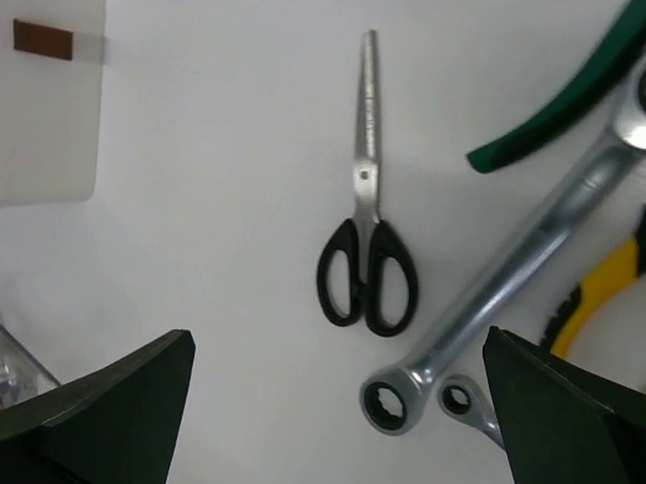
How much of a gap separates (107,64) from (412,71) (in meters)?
0.273

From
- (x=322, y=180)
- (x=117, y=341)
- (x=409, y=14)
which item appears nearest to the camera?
(x=409, y=14)

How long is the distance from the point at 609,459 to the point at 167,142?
0.349m

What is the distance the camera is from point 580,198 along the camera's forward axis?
19.6cm

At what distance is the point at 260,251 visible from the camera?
1.055 feet

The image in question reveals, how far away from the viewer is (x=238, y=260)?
1.103 ft

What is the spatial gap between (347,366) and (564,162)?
6.42 inches

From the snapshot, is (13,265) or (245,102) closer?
(245,102)

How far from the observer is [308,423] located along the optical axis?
0.316m

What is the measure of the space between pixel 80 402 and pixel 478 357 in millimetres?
190

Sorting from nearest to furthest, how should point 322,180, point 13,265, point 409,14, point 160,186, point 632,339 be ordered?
point 632,339
point 409,14
point 322,180
point 160,186
point 13,265

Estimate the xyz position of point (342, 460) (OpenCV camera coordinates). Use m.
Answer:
(0.012, 0.138, 0.302)

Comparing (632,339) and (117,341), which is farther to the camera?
(117,341)

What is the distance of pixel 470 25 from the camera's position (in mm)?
218

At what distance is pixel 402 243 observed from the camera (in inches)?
10.01

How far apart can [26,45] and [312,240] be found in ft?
0.834

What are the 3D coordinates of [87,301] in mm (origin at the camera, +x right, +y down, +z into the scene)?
(-228, 58, 483)

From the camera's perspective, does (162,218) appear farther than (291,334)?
Yes

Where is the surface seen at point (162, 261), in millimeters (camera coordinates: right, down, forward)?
(-126, 16, 393)

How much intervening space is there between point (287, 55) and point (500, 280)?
17.3 cm

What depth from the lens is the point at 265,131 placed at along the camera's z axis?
1.000 feet

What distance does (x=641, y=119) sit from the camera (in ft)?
0.569

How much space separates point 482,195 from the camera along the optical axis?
0.737 feet
